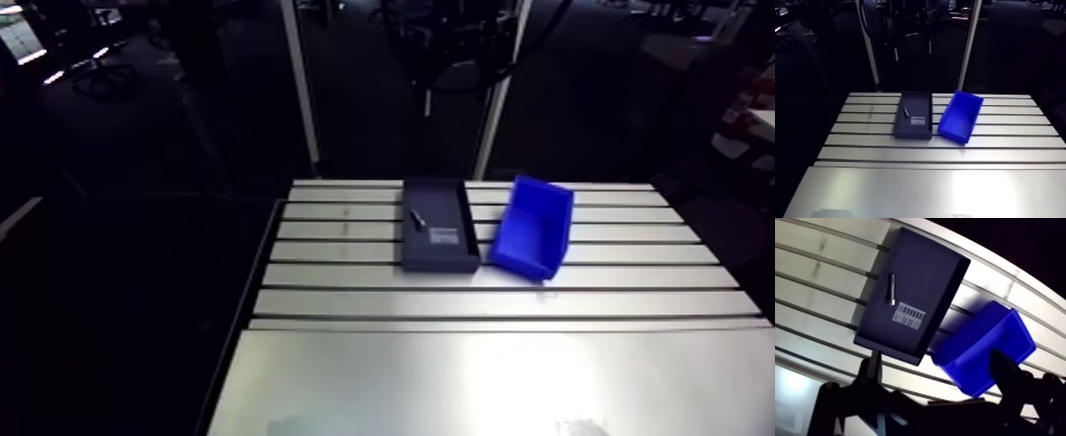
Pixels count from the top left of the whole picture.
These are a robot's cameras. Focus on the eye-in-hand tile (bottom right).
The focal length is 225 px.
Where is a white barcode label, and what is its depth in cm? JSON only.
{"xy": [908, 312], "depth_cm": 38.7}
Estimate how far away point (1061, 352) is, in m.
0.45
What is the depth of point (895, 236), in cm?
34.5
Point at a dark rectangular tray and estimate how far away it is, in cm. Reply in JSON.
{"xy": [928, 267], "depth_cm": 36.0}
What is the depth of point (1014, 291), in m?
0.39
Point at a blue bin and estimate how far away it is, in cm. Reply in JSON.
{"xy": [984, 348], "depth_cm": 42.8}
